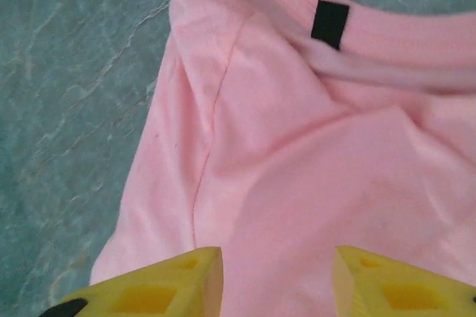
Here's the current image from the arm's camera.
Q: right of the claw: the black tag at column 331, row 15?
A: yes
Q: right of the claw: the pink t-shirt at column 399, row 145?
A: yes
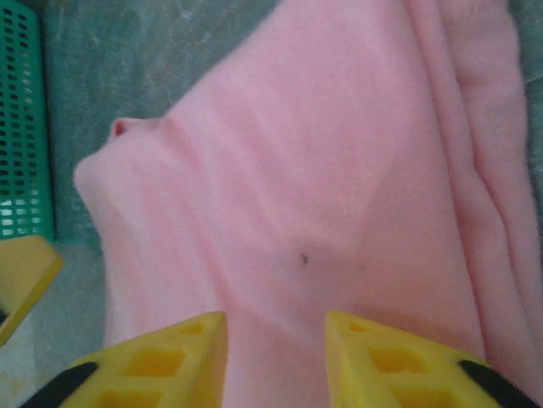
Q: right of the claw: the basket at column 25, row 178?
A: no
